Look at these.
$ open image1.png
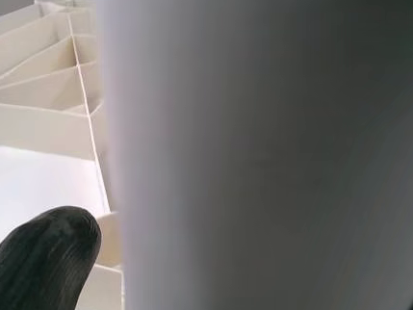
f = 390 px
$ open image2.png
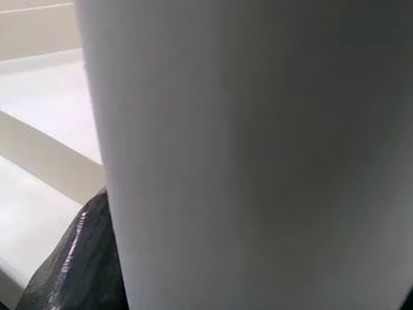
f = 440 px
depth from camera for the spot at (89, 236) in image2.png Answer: 6.5 cm
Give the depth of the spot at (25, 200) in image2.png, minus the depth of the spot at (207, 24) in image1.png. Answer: 8.1 cm
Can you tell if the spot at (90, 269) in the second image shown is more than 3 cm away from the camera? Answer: yes
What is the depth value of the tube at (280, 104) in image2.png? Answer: 4.8 cm
